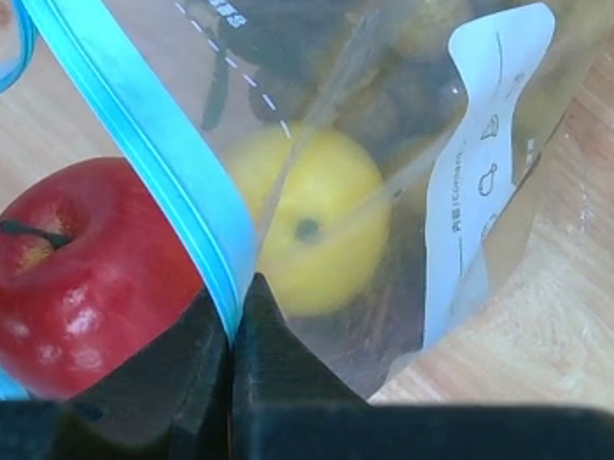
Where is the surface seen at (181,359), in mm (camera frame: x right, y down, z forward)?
(-18, 18, 94)

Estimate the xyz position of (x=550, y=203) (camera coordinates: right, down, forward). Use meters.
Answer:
(0.118, -0.013, 0.337)

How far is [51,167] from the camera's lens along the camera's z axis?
0.380 metres

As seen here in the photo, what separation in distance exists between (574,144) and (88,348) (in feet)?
0.824

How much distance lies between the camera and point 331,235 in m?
0.223

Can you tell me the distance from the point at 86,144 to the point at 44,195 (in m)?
0.180

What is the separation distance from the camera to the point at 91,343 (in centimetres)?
18.1

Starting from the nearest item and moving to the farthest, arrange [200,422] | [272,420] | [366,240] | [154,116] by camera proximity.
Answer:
[272,420] → [200,422] → [154,116] → [366,240]

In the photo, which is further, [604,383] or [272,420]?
[604,383]

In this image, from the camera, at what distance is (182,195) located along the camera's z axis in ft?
0.378

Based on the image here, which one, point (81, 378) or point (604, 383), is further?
point (604, 383)

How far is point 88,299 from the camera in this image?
180 mm

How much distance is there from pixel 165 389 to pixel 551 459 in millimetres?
60

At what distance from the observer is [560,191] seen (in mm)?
336

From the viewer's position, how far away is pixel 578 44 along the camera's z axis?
0.314 meters

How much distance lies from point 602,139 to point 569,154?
16 millimetres

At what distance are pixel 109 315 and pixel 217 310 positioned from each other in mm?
76

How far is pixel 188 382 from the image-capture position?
0.086 m

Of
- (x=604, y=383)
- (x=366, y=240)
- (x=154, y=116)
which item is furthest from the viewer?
(x=604, y=383)

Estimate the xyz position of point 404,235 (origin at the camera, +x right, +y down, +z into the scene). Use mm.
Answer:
(33, 2, 231)

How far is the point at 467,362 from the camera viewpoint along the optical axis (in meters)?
0.354

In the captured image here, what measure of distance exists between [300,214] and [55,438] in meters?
0.191
